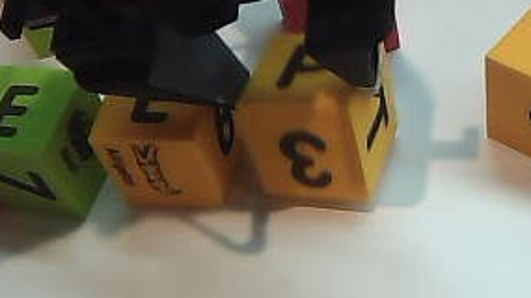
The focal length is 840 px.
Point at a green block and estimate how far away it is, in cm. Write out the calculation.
Pixel: (21, 140)
Edges: (20, 208), (39, 67)
Apparent span = √((39 - 20)² + (208 - 67)²) = 142 px
Physical span ≈ 6.8 cm
Depth = focal length · physical span / apparent span = 840 · 6.8 / 142 = 40.2 cm
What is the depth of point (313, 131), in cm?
33.9
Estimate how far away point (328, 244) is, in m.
0.37
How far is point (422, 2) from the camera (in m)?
0.44
